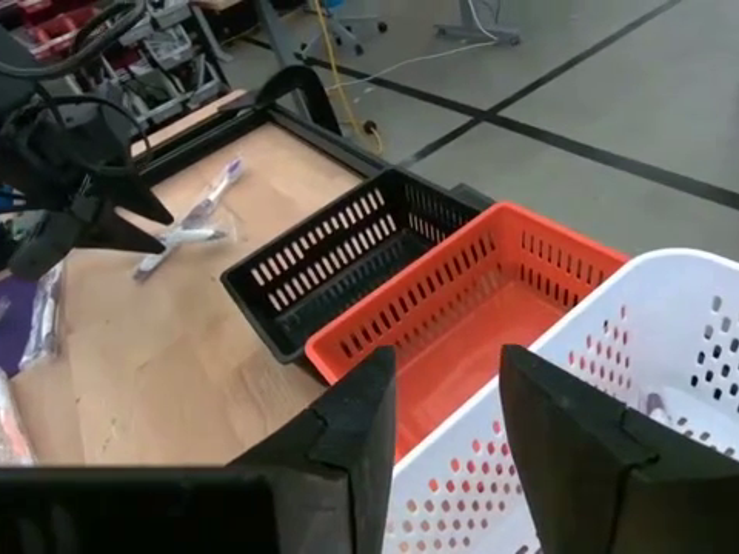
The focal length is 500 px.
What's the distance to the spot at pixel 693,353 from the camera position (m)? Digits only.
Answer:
0.221
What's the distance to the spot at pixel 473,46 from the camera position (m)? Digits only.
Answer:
2.921
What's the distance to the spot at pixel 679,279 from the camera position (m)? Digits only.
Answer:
0.202
